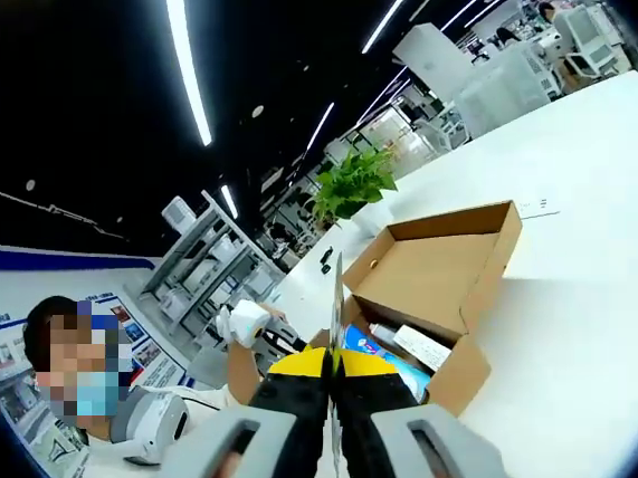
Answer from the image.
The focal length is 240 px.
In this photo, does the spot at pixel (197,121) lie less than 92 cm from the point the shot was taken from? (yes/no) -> no
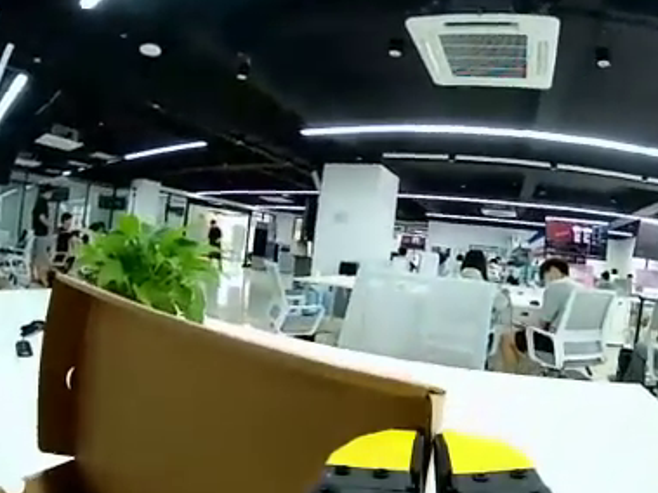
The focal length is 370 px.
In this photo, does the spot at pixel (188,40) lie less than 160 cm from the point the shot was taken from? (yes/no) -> no
